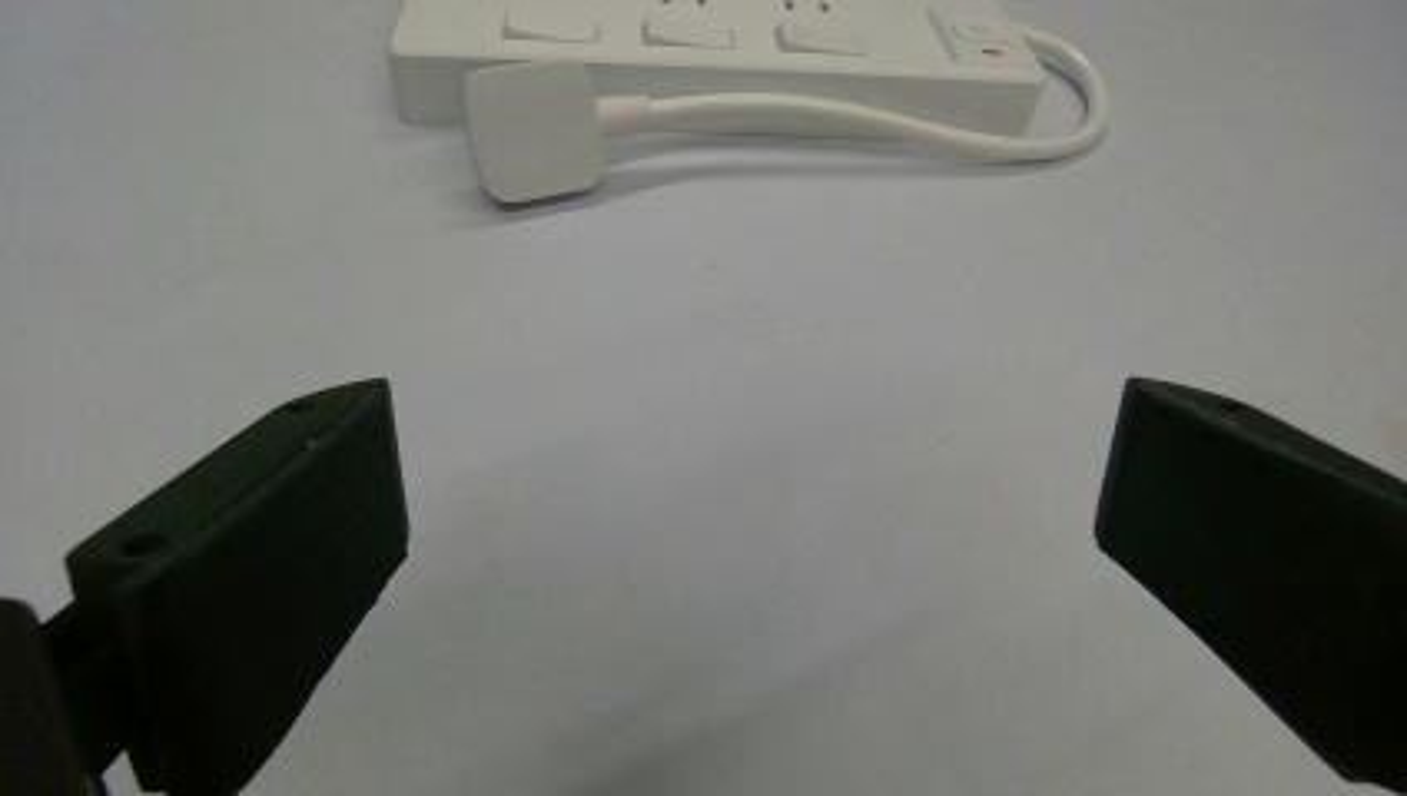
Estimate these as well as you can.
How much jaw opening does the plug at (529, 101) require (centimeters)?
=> 3.7 centimeters
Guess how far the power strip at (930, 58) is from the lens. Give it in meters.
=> 0.238 meters
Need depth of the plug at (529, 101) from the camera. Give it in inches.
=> 7.8 inches
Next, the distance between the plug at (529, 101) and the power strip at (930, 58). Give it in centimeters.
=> 13.3 centimeters
